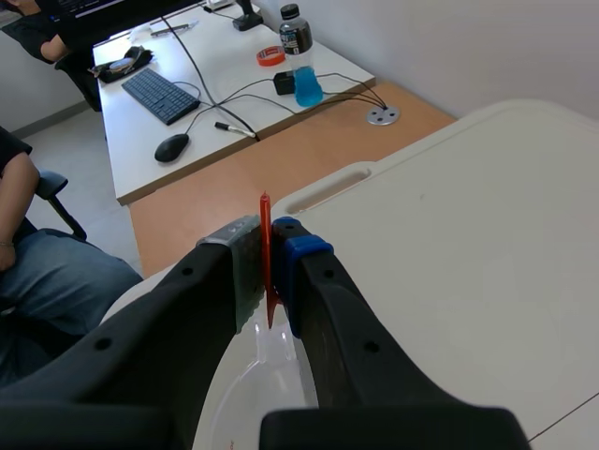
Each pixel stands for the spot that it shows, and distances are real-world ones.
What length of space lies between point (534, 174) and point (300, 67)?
2.141 feet

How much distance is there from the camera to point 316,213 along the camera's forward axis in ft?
1.234

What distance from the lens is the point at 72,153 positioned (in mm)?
2451

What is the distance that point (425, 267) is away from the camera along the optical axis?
311mm

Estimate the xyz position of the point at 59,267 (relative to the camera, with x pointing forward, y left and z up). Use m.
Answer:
(0.933, 0.633, -0.115)

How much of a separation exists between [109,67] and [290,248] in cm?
151.9

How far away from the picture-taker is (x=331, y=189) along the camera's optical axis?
0.400 m

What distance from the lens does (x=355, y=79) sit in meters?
0.939

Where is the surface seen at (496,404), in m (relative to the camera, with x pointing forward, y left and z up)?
(0.235, -0.124, -0.118)

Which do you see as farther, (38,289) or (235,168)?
(38,289)

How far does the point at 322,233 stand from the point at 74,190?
2.270m

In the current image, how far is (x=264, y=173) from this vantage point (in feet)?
2.587

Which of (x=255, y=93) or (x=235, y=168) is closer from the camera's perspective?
(x=235, y=168)

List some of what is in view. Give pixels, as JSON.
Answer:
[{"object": "orange handle", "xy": [264, 216]}]

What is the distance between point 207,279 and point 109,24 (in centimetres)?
124.4

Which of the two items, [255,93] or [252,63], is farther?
[252,63]

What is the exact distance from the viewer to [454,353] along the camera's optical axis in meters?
0.261

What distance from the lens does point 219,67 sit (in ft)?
3.820
